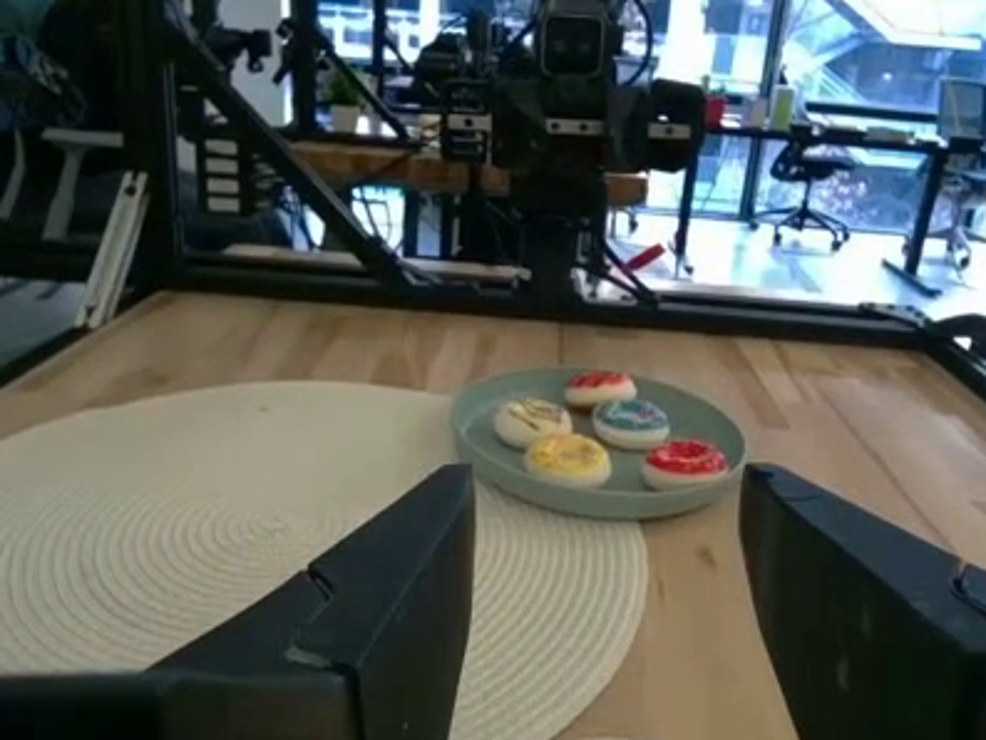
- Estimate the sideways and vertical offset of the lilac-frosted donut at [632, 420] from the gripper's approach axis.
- Right 4.2 centimetres / down 15.4 centimetres
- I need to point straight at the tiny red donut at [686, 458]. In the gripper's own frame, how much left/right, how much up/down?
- Right 6.9 centimetres / down 15.3 centimetres
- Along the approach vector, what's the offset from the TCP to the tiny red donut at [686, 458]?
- About 32.3 centimetres
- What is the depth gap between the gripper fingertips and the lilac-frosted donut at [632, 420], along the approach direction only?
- About 37.7 centimetres
